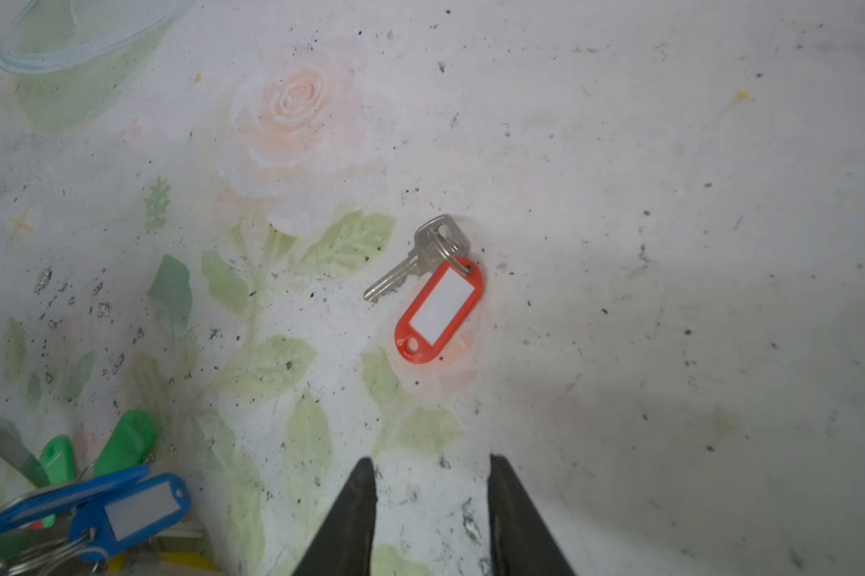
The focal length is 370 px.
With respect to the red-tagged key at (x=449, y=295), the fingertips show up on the left side of the frame.
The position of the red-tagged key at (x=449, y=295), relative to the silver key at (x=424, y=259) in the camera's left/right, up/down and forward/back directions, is 1.1 centimeters to the right, 1.5 centimeters down and 0.9 centimeters back.
